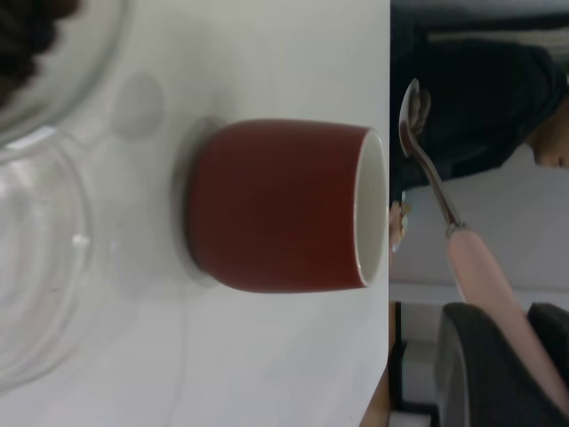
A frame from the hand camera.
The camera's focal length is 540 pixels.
What's the range from the camera to the spot at (38, 244)? Use inches. Roughly is fine.
=> 7 inches
Which is at less depth: the spot at (38, 213) or the spot at (333, 237)?
=> The spot at (38, 213)
Kindly provide the distance between the spot at (410, 196) and the spot at (38, 213). Use inches. Roughly is fine.
=> 59 inches
If you stretched a string from the spot at (424, 295) straight to the spot at (524, 343), how long would it be? Use inches. Roughly is fine.
=> 65 inches
